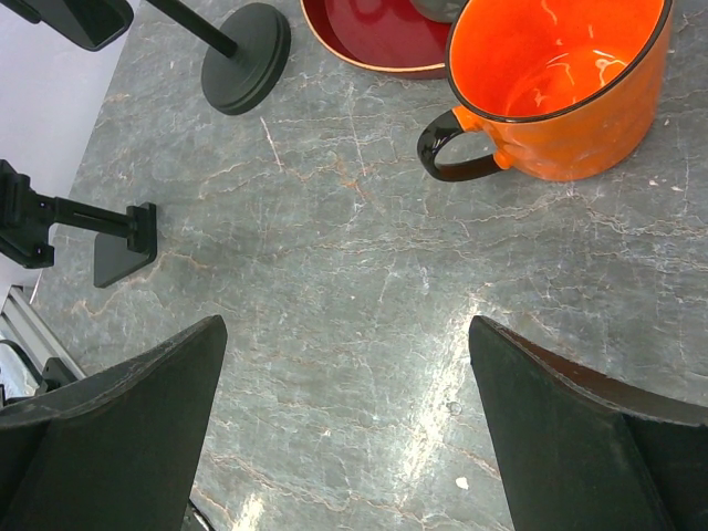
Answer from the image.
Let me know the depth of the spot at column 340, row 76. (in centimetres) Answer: 35.9 cm
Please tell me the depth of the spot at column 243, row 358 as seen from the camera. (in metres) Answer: 0.361 m
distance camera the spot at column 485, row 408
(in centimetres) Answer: 13.3 cm
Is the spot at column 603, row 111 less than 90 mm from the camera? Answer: nope
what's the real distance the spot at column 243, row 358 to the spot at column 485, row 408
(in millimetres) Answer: 265 mm
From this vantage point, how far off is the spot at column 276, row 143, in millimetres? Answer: 388 mm
